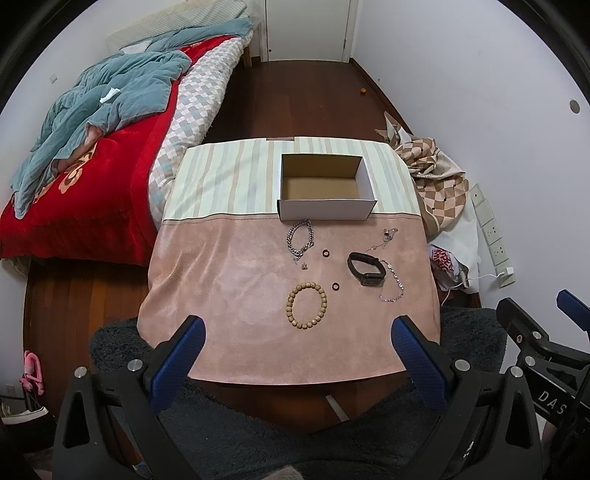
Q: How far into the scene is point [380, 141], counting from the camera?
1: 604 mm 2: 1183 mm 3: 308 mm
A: 2
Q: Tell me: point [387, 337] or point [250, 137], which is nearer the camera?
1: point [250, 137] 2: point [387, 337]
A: 2
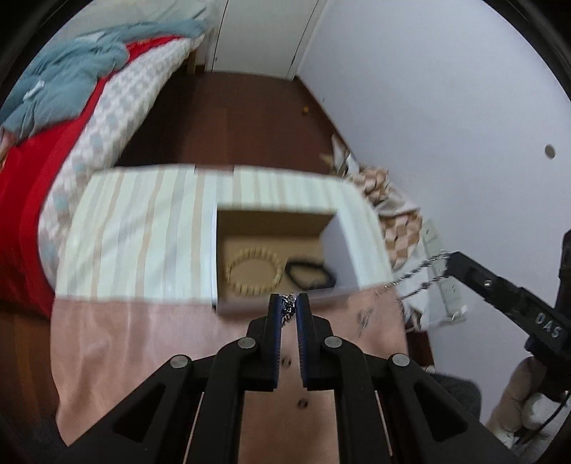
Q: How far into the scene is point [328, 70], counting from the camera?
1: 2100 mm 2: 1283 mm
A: 2
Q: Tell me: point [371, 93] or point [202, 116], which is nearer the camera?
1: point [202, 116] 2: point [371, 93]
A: 2
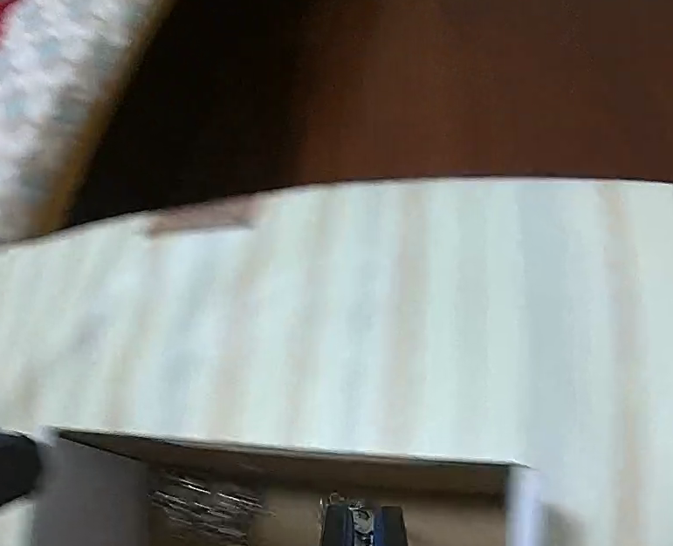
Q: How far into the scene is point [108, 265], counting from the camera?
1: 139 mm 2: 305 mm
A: 2
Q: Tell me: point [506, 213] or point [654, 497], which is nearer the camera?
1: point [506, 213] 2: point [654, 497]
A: 2
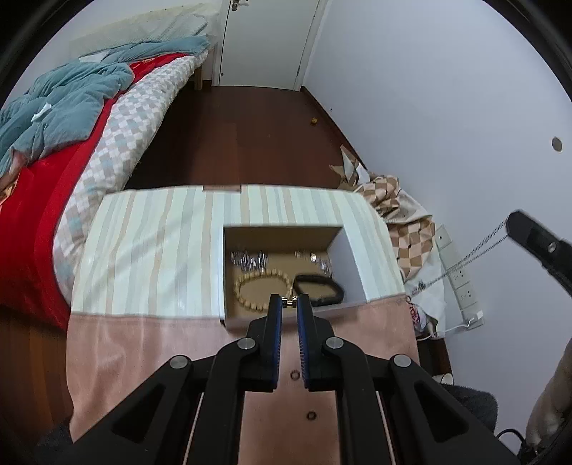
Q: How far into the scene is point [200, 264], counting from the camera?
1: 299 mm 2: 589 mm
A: 1
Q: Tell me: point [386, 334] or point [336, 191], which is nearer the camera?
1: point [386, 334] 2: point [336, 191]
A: 1
